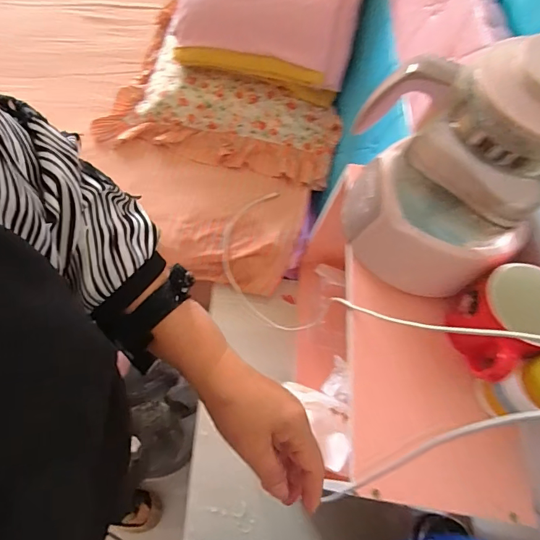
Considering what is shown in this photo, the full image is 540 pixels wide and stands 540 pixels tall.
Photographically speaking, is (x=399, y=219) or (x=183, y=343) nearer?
(x=183, y=343)

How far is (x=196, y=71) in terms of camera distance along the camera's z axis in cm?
88.0

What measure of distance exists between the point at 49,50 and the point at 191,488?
1108 mm

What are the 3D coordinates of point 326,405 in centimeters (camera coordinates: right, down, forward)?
(8.2, 21.5, 73.3)

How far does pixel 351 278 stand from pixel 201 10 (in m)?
0.63

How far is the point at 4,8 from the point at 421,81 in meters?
1.31

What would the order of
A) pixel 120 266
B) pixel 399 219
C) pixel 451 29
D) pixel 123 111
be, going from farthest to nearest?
pixel 123 111 > pixel 451 29 > pixel 399 219 > pixel 120 266

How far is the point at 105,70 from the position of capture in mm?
1011

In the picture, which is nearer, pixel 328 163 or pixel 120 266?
pixel 120 266

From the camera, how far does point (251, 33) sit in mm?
804

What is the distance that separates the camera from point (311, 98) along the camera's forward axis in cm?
91.8

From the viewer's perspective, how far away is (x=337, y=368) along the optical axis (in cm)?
82.0

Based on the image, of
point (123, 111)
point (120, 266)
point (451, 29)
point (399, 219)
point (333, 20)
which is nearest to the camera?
point (120, 266)

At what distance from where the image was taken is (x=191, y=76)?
886 millimetres

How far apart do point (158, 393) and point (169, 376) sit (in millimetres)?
64

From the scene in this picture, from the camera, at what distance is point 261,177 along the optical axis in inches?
36.03

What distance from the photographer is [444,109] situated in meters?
0.41

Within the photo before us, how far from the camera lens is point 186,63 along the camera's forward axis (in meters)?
0.86

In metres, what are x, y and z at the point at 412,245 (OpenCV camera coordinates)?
(0.143, -0.028, 0.475)

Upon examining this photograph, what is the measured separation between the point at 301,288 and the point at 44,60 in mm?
910

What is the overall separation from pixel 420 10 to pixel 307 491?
702 mm

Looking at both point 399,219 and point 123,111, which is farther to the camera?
point 123,111

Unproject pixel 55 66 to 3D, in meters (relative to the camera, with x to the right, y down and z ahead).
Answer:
(-0.576, -0.546, 1.025)
